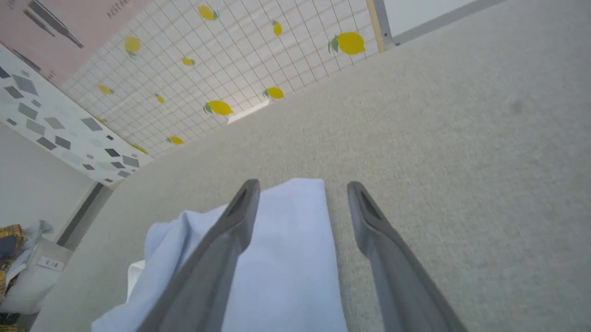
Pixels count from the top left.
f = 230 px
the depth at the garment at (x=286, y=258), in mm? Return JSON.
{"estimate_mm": 172}
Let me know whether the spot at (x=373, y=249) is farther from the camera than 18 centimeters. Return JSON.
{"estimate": false}
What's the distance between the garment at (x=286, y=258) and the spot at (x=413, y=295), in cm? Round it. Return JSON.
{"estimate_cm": 12}
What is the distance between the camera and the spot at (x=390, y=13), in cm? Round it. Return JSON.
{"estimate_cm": 85}
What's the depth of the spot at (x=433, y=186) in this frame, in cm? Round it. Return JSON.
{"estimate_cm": 17}
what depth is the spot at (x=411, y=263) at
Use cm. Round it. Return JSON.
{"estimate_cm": 7}
